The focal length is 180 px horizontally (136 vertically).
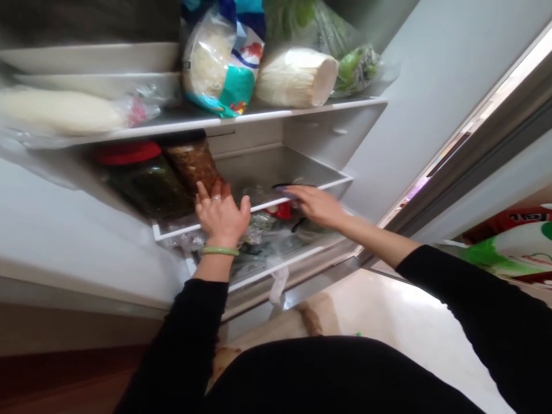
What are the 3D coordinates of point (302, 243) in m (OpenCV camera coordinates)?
(0.084, 0.152, 0.551)

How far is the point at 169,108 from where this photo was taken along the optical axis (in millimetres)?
280

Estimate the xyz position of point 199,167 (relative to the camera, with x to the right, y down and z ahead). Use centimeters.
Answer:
(-14.9, -10.1, 35.5)

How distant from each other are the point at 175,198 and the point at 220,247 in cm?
14.1

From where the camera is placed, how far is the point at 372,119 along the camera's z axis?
0.37 meters

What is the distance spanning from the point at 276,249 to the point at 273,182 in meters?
0.33

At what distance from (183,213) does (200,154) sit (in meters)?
0.15

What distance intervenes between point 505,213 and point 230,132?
0.68m

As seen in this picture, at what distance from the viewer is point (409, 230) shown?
426mm

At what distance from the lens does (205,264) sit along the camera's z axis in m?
0.31

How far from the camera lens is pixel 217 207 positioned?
33.5 centimetres

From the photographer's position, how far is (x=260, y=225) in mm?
501

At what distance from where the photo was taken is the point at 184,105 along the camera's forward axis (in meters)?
0.28

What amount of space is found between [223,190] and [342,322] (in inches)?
58.00

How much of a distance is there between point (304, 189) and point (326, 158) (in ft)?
0.67

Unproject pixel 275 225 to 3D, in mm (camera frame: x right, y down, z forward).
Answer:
(-1, 81, 589)

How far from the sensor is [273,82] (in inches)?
8.85

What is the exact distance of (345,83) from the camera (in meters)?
0.30
